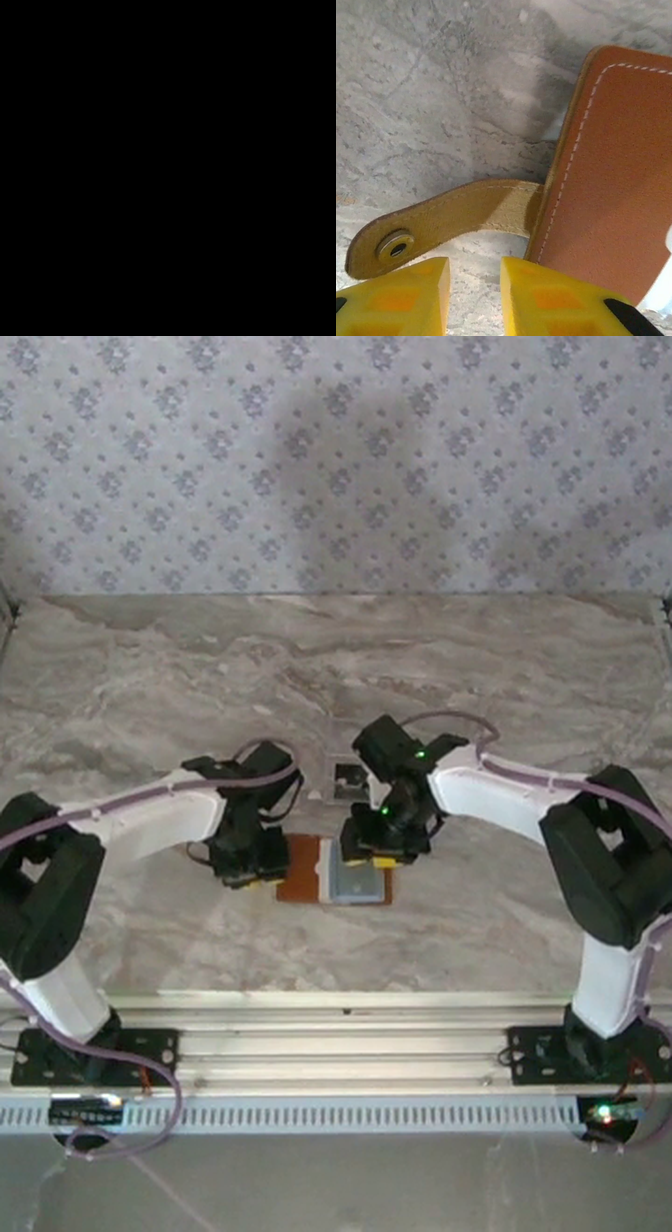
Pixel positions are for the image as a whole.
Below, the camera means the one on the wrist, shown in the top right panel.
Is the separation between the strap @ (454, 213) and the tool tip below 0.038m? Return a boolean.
True
